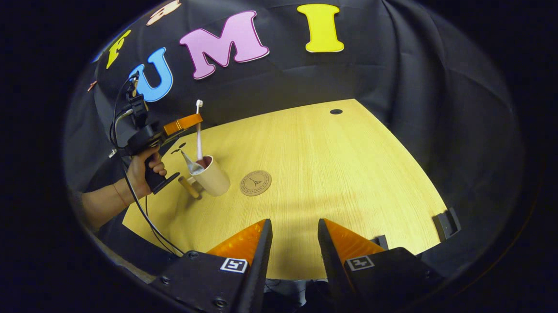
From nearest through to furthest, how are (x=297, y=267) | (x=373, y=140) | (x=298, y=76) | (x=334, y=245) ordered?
(x=334, y=245)
(x=297, y=267)
(x=373, y=140)
(x=298, y=76)

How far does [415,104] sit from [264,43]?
2.497 feet

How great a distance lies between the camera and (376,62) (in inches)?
19.41

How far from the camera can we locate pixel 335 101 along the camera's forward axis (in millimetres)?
715

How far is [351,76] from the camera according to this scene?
592 mm

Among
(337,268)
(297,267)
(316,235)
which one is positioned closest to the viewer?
(337,268)

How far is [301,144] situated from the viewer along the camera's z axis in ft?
1.625

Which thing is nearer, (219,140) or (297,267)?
(297,267)

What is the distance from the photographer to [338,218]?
0.870 ft

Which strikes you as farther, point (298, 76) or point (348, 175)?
point (298, 76)

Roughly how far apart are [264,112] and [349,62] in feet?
1.702

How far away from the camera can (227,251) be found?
8.8 cm

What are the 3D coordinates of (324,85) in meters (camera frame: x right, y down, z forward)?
(0.211, -0.387, 0.651)

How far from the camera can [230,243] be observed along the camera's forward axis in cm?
10.0

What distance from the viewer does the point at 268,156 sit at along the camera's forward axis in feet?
1.616

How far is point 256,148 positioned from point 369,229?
454 mm

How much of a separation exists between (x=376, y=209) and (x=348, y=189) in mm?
83

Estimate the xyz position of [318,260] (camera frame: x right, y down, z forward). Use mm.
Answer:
(64, 207, 205)

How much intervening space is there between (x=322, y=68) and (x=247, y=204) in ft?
2.243

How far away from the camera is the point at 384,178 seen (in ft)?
0.979

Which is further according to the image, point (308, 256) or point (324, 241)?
point (308, 256)

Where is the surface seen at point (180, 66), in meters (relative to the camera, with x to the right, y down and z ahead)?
(-0.496, -0.491, 0.517)

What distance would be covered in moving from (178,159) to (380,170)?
0.842 metres
